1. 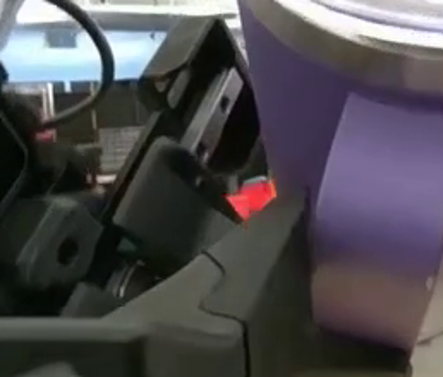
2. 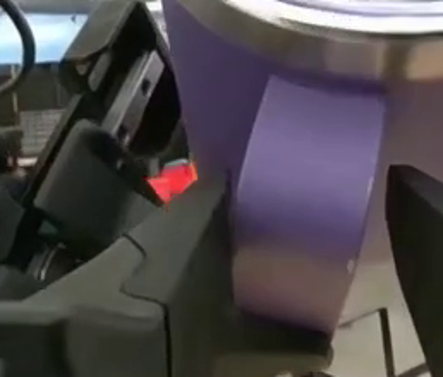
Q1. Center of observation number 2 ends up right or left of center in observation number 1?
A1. right

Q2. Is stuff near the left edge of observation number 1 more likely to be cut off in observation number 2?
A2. yes

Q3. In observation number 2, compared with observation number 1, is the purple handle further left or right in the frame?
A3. left

